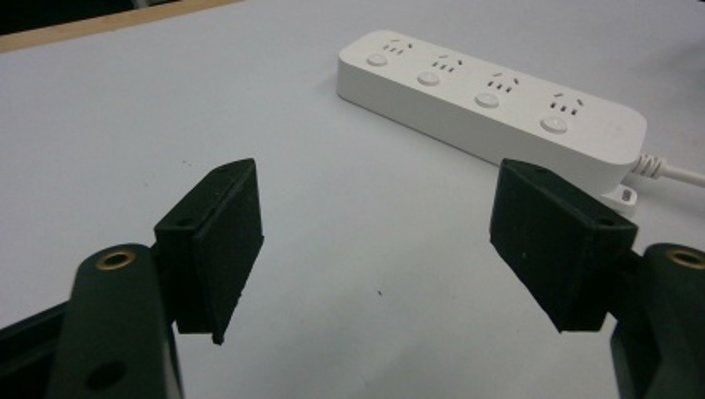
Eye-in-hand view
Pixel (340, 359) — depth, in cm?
15.1 cm.
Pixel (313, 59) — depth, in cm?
32.9 cm.
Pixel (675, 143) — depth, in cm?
25.3 cm.
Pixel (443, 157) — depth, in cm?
23.9 cm.
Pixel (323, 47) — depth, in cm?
34.5 cm.
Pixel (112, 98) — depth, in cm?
28.2 cm.
